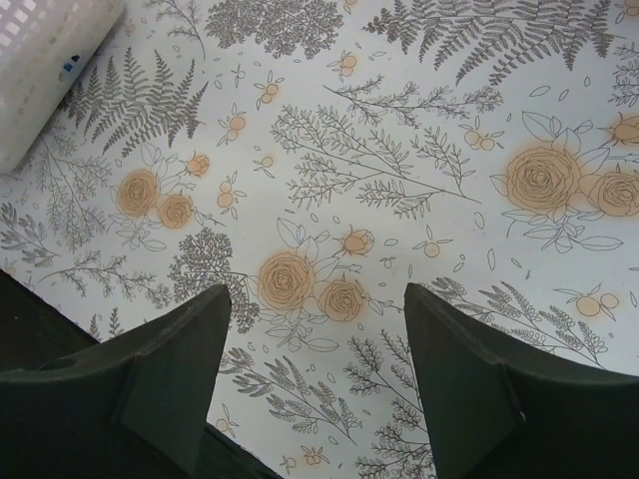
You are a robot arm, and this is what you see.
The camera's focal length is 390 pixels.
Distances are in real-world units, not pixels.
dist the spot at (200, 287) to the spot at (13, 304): 18.2 cm
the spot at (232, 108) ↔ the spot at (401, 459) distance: 26.9 cm
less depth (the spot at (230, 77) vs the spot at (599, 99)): The spot at (599, 99)
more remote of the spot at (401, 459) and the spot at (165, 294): The spot at (165, 294)
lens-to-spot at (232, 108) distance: 30.4 cm
